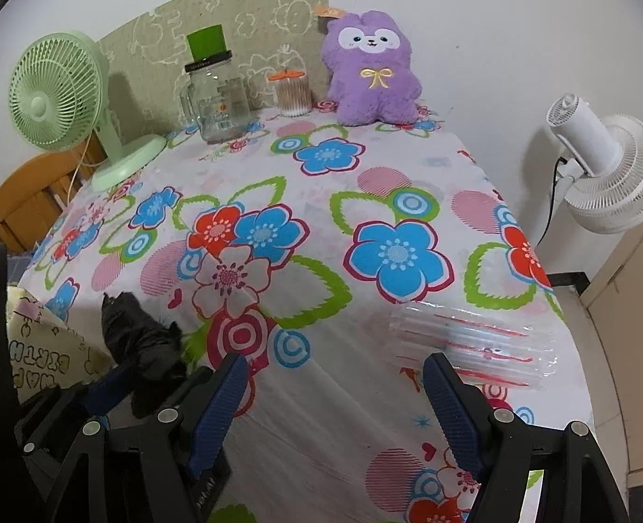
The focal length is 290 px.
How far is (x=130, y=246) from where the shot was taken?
266mm

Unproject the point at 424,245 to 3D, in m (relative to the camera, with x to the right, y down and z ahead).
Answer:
(0.080, -0.013, 0.214)

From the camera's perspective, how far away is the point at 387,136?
0.347 metres

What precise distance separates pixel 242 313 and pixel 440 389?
141 millimetres

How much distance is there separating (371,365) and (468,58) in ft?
1.845

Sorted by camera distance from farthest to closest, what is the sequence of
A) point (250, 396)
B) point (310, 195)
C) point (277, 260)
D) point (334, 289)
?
point (310, 195) > point (277, 260) > point (334, 289) > point (250, 396)

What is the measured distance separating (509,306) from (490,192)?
0.140 metres

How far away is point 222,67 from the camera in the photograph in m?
0.323

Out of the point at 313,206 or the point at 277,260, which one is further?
the point at 313,206

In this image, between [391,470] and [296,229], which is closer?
[391,470]

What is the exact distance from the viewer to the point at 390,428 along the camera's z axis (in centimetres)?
13.1

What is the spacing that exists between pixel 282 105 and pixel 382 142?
201 millimetres

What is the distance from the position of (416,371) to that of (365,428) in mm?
45

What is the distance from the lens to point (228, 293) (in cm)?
20.5

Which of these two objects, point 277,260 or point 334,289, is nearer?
point 334,289

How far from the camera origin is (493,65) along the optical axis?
1.275ft

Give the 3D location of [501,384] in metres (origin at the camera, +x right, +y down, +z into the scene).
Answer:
(0.107, 0.071, 0.135)

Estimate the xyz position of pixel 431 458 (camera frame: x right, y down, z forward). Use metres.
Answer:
(0.057, 0.102, 0.117)

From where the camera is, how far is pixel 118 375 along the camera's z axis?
0.124 m

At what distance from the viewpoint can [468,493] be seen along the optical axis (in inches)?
3.85

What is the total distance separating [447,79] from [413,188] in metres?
0.361

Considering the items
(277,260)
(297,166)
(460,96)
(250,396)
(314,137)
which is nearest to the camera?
(250,396)

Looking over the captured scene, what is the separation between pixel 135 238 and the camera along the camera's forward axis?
0.901 feet
